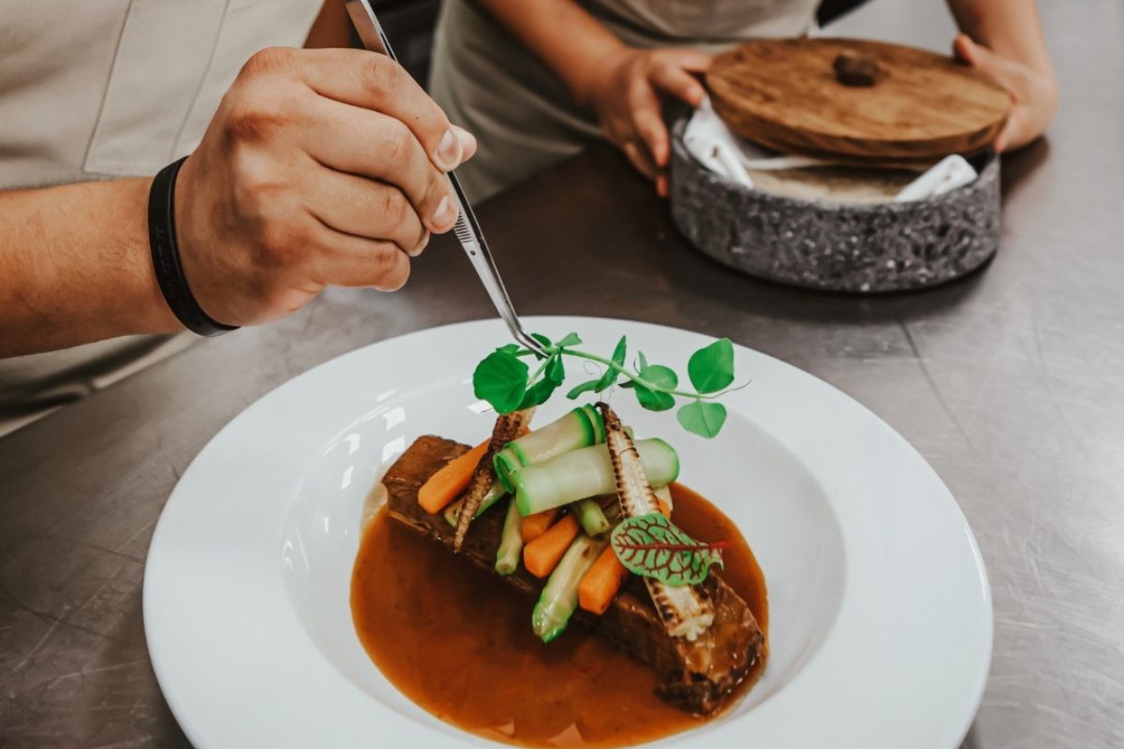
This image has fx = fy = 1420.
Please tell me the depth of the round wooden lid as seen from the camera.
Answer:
28.0 inches.
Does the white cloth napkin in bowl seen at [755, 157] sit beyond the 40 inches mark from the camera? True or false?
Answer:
False.
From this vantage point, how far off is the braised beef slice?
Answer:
20.0 inches.
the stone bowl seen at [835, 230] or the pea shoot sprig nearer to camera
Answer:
The pea shoot sprig.
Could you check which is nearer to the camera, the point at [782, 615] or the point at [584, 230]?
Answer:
The point at [782, 615].
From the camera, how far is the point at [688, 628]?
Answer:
19.4 inches.
